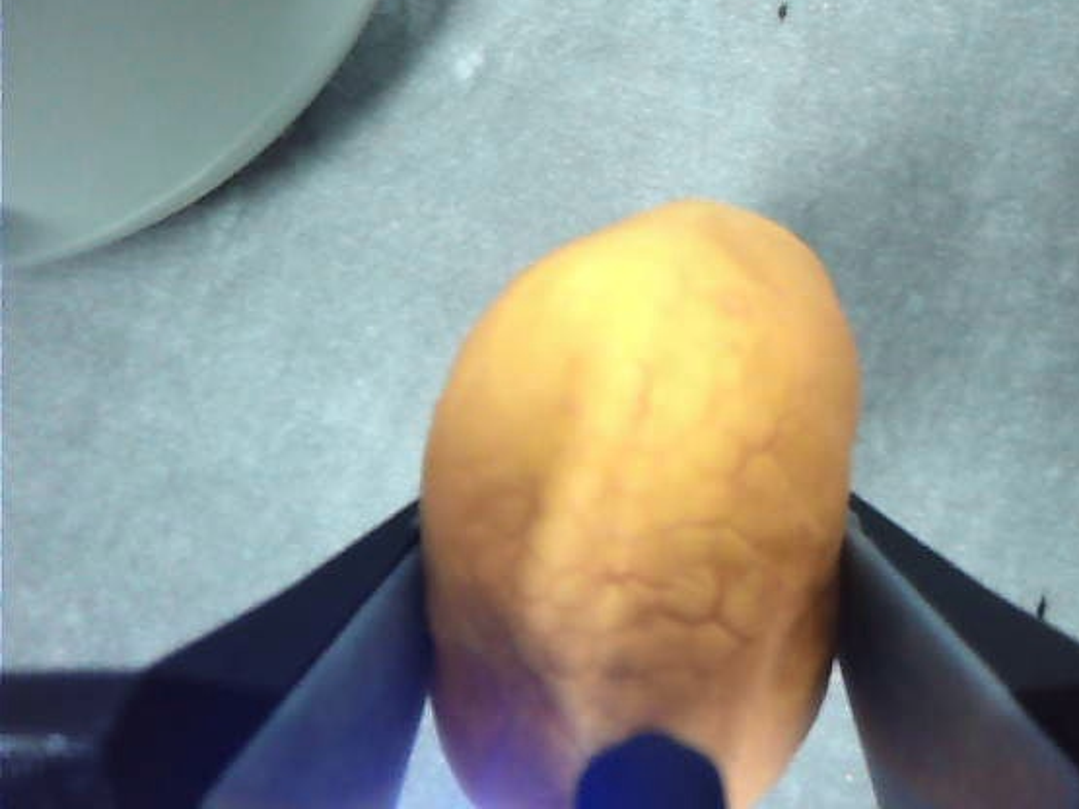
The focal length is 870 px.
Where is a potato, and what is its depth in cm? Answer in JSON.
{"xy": [642, 498], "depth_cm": 8.5}
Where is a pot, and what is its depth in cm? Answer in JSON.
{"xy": [156, 32], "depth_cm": 17.3}
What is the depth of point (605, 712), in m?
0.082
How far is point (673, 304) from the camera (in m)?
0.094
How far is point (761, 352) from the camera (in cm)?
9.5
